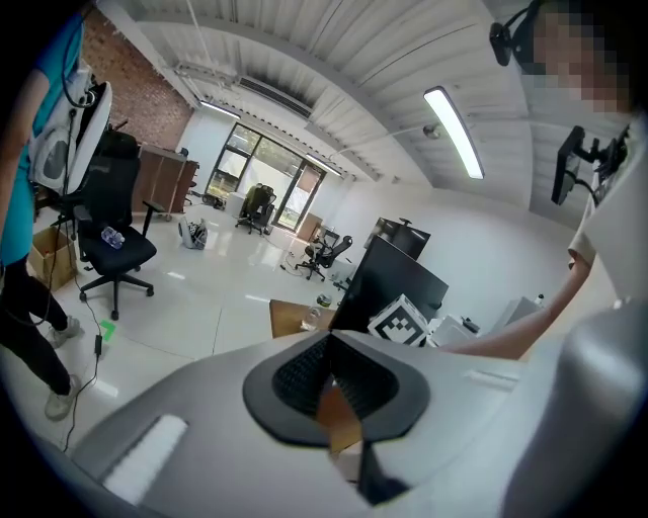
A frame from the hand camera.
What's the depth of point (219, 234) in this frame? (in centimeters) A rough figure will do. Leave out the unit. 250
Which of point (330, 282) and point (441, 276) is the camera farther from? point (330, 282)
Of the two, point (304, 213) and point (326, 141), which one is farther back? point (304, 213)
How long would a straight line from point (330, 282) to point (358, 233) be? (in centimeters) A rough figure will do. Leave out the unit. 157
